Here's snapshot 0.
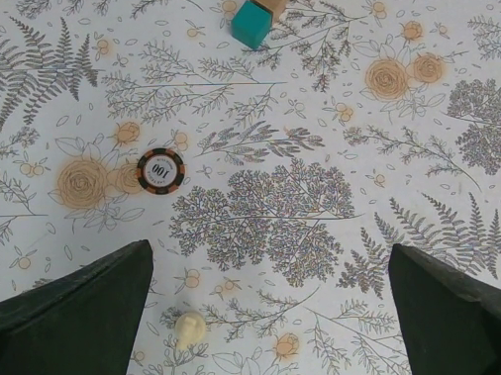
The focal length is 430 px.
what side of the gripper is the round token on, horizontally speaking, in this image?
Left
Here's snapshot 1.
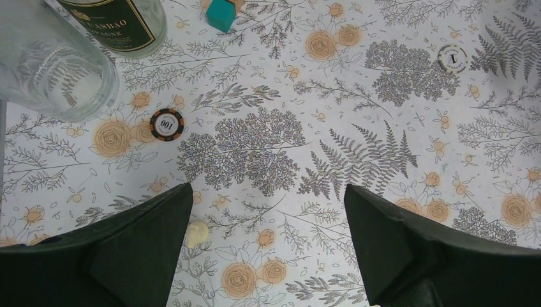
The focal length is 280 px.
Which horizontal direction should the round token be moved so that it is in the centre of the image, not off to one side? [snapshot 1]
Right
